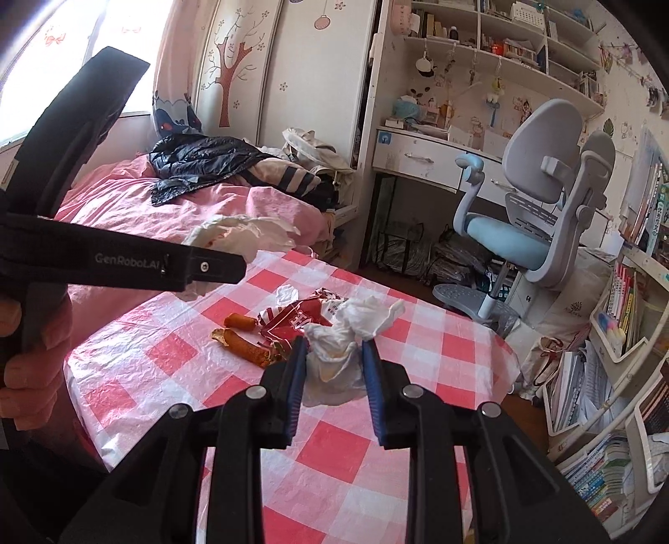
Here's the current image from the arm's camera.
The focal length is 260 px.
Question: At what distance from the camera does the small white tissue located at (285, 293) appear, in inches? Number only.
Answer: 15.7

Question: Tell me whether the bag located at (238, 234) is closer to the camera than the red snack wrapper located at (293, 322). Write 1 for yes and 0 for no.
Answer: 1

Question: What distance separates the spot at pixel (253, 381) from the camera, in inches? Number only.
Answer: 10.4

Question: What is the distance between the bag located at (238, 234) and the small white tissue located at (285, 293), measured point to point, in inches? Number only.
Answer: 10.3

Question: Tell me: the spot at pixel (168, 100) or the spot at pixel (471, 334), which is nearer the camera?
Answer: spot at pixel (471, 334)

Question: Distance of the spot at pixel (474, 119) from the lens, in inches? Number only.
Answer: 46.1

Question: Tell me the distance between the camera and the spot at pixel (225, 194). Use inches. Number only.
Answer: 25.5

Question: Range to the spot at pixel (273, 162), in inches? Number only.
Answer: 30.5

